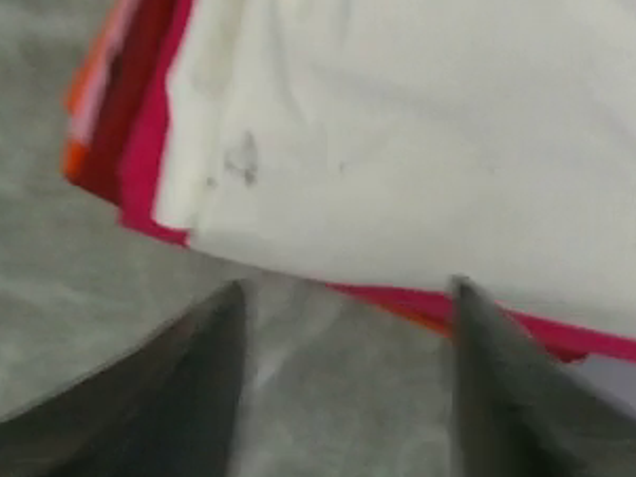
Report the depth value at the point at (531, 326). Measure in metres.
About 0.341 metres
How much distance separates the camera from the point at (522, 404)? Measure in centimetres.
About 8.9 centimetres
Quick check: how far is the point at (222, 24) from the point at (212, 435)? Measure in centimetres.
About 18.0 centimetres
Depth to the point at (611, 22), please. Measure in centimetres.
About 33.6 centimetres
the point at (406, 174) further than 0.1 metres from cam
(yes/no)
Yes
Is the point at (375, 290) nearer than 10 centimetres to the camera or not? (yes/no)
No
